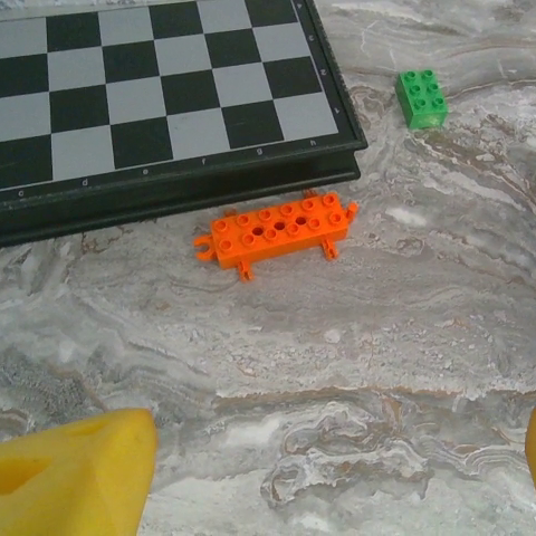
In this photo, with respect to the orange studded brick at (278, 229), does the small green brick at (421, 97) appear left or right? Answer: right
Horizontally, relative to the small green brick at (421, 97), is the black-and-white checkerboard at (137, 101) left or right in the picture? Answer: left
Judging by the image, which way, down or up, should the black-and-white checkerboard at (137, 101) go to reach the orange studded brick at (278, 229)? Answer: down
Up or down in the image: which way must the orange studded brick at (278, 229) move to reach the small green brick at (421, 97)? Answer: up
